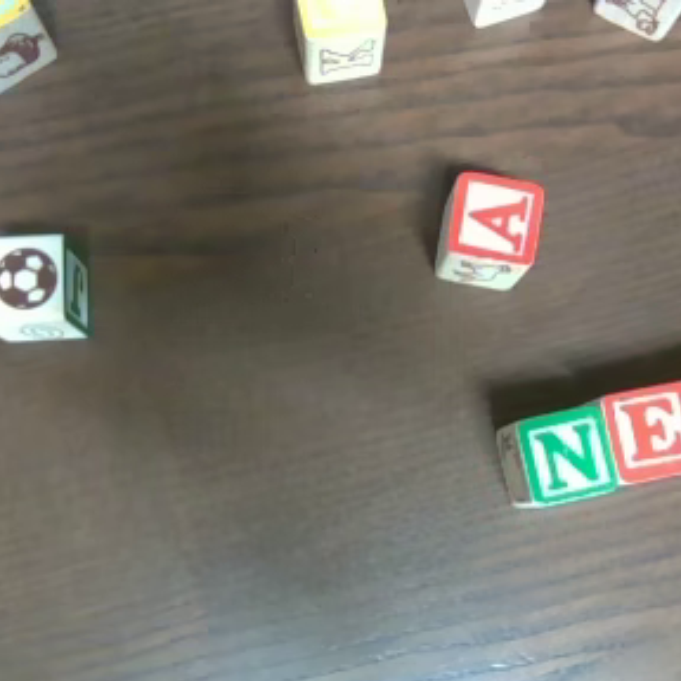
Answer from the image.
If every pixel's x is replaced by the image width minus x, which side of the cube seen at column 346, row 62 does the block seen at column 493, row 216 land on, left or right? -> left
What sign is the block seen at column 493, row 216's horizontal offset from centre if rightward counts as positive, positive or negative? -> positive
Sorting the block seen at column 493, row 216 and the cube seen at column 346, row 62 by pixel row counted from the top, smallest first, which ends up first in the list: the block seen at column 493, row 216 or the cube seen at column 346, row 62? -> the cube
